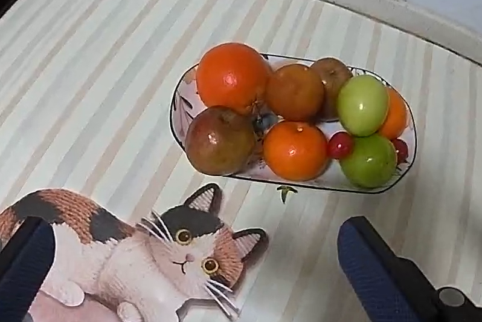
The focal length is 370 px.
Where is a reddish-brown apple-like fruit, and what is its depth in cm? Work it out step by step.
Position in the image: (220, 140)
Edge pixels: (186, 131), (257, 154)
Apparent size = √((257 - 186)² + (154 - 131)²) = 75 px
True size ≈ 6.8 cm
Distance = focal length × true size / apparent size = 370 × 6.8 / 75 = 33.5 cm
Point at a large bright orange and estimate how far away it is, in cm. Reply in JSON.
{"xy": [232, 78], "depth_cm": 35.0}
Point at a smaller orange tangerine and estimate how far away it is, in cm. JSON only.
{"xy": [295, 149], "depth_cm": 32.8}
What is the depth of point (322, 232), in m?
0.34
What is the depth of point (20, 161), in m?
0.40
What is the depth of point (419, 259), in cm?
31.5
